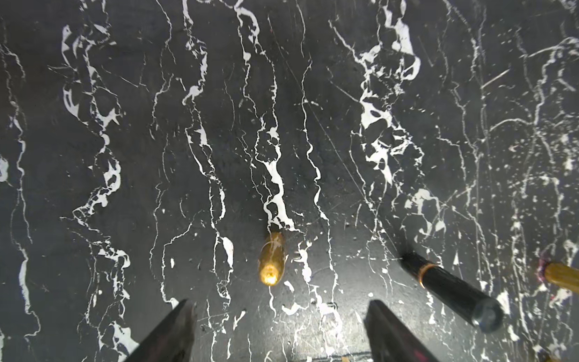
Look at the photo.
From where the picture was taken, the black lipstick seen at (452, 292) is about 6 inches away.
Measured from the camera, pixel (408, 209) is 9 inches away.
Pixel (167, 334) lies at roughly 3 inches from the camera.
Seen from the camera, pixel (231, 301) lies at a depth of 9 inches.
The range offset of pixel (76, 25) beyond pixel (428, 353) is 6 inches.
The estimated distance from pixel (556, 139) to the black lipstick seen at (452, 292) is 7 inches.
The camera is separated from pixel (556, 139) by 8 inches.
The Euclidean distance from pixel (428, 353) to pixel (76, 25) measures 13 inches.
